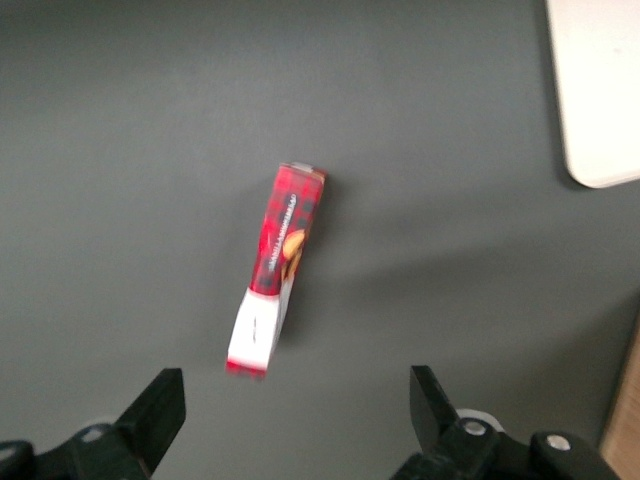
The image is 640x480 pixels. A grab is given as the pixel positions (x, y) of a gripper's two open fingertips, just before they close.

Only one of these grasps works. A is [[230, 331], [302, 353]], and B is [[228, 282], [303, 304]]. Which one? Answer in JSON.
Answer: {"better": "B", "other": "off_balance"}

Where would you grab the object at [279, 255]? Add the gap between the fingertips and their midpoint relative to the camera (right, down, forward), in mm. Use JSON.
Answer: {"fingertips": [[245, 261], [303, 279]], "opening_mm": 58, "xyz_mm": [-46, 24, 374]}

